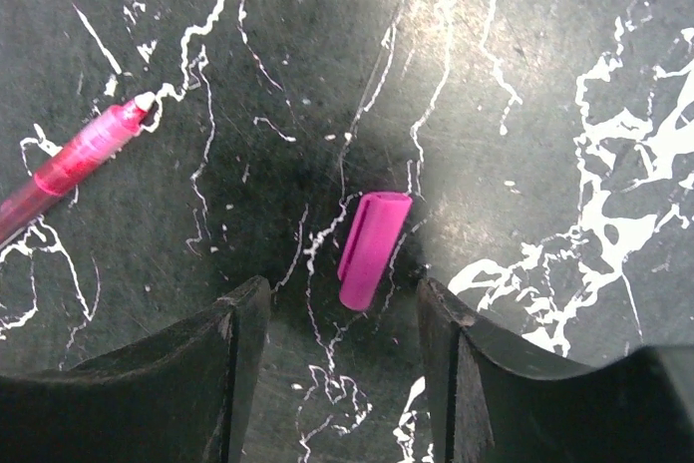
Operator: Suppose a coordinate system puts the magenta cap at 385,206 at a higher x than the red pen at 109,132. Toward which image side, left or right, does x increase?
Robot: Right.
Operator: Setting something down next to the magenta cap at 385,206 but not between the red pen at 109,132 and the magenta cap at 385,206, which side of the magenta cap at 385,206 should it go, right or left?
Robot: Right.
